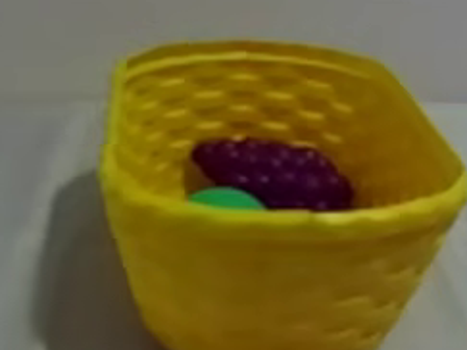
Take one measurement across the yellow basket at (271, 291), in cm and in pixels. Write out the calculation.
Actual span ≈ 16.8 cm
Edges: (108, 210), (458, 210)
Apparent span = 458 − 108 = 350 px
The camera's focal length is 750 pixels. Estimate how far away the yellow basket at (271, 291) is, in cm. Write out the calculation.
Distance from the camera = focal length × actual span ÷ apparent span = 750 × 16.8 ÷ 350 = 36.0 cm
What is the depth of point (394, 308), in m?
0.37
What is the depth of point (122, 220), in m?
0.35
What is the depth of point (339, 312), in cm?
35.5
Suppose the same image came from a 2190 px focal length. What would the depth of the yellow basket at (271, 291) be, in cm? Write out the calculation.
Distance from the camera = focal length × actual span ÷ apparent span = 2190 × 16.8 ÷ 350 = 105.1 cm
